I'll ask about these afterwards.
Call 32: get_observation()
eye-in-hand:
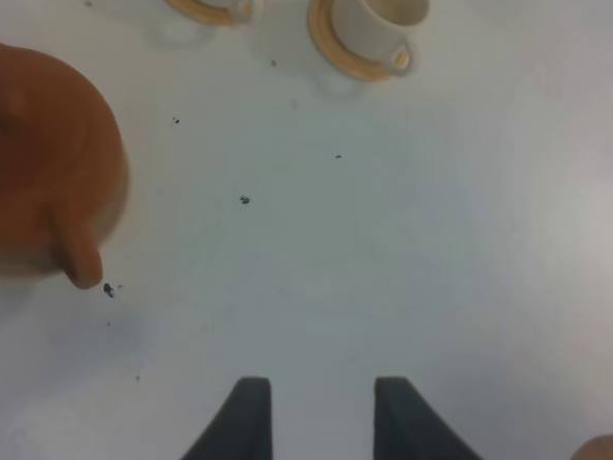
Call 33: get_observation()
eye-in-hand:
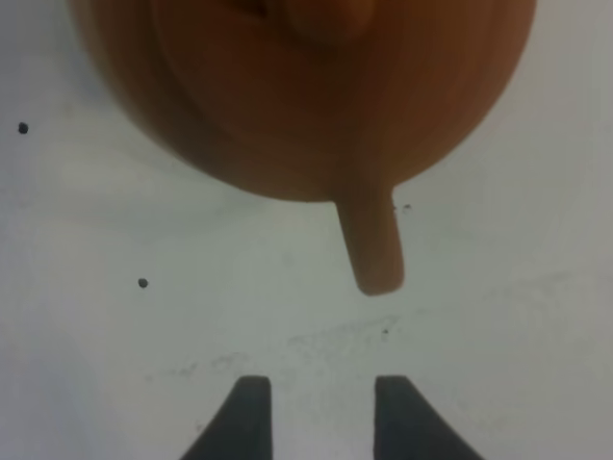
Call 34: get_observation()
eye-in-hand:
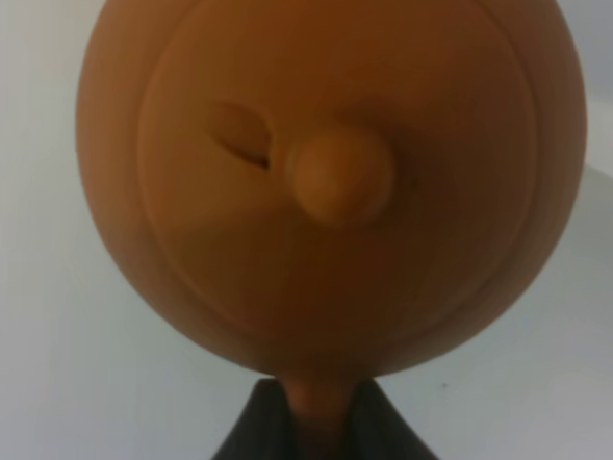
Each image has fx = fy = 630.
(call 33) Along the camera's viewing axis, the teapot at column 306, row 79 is 10.7 centimeters out.
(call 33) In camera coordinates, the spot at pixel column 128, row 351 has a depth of 21.1 centimeters.
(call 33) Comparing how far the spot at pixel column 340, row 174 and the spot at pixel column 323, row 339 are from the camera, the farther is the spot at pixel column 323, row 339.
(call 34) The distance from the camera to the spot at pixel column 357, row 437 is 9.9 centimeters.
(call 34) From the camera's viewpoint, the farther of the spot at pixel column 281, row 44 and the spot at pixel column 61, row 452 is the spot at pixel column 61, row 452.
